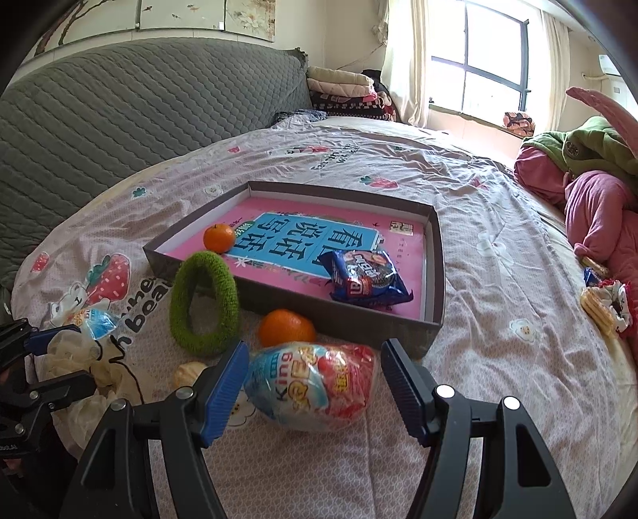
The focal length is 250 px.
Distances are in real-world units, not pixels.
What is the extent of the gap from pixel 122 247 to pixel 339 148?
59.2cm

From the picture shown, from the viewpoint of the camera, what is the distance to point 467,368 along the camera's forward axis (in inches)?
6.18

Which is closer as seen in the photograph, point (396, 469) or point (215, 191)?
point (396, 469)

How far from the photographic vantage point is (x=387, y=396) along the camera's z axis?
5.75 inches

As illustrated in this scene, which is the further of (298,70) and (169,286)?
(298,70)

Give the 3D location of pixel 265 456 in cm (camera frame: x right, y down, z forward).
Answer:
(-3.1, 10.8, 11.8)

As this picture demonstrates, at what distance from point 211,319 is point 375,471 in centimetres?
17.1

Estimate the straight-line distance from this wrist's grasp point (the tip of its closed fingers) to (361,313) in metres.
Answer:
0.043

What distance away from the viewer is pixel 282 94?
1186 mm

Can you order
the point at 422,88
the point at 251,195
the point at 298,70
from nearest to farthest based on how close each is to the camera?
the point at 251,195 < the point at 298,70 < the point at 422,88

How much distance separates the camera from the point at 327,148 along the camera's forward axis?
628mm

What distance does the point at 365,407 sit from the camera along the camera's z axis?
11.8cm

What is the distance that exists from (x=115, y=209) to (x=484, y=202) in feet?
2.553

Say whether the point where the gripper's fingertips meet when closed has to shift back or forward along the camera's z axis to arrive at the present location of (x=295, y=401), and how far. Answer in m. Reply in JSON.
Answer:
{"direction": "back", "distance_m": 0.020}

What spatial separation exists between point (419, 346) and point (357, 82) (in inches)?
78.46

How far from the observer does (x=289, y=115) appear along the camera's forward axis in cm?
118.6

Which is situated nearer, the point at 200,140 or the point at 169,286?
the point at 169,286

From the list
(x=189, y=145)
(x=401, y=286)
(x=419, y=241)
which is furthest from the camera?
(x=189, y=145)

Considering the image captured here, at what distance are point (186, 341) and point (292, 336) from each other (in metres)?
0.084

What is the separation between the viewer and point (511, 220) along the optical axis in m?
0.354

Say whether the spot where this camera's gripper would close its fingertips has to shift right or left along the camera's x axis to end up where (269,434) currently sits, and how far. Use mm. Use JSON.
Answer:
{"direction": "left", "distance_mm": 31}

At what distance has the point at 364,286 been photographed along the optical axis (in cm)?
18.1

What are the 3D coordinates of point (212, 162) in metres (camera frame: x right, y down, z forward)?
(-0.275, -0.309, 0.550)

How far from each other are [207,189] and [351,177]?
0.923 ft

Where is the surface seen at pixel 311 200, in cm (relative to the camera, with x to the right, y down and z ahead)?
(-0.8, -12.3, 36.9)

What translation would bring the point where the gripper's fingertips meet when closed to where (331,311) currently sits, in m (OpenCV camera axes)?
(0.009, -0.015, 0.037)

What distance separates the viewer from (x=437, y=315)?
161mm
